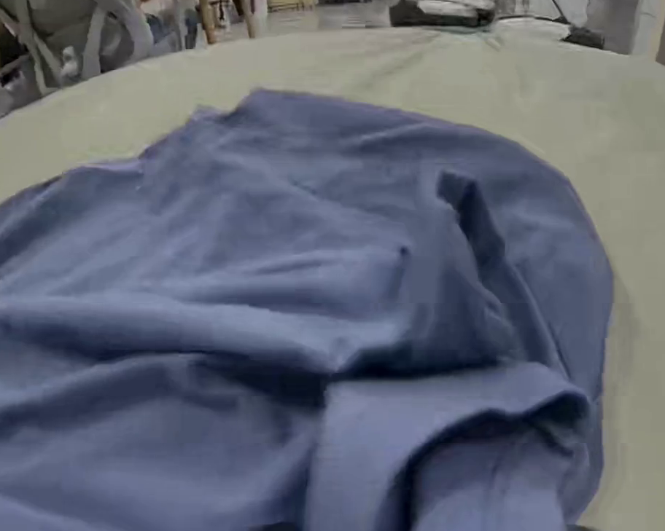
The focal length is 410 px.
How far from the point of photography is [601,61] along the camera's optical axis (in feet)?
1.74

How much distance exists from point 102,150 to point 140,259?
0.727ft

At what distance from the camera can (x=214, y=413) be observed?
0.12m

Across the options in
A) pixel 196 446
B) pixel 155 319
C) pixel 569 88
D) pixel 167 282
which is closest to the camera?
pixel 196 446

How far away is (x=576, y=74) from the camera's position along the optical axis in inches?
17.15

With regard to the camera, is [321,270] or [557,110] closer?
[321,270]

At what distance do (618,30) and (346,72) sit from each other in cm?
307.6

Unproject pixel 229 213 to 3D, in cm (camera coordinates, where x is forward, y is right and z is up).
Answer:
(19.1, -4.8, 2.5)

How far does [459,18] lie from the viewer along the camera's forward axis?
2942mm

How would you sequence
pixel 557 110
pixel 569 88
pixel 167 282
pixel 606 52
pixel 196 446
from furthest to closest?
1. pixel 606 52
2. pixel 569 88
3. pixel 557 110
4. pixel 167 282
5. pixel 196 446

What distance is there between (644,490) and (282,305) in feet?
0.43

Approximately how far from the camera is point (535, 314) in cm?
12.6

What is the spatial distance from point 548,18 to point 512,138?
278.3cm

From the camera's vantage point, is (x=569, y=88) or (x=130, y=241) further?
(x=569, y=88)

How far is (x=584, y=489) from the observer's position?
0.09m

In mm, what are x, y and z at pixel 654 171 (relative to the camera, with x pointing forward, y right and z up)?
(230, 218, 79)

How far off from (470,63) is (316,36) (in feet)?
1.07

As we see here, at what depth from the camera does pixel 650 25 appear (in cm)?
189.6

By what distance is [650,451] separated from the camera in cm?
9.1

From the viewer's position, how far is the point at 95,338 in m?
0.15

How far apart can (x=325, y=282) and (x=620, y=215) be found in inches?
6.46

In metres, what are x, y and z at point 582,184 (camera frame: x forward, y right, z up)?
(0.213, 0.142, 0.054)

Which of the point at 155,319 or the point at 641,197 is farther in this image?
the point at 641,197
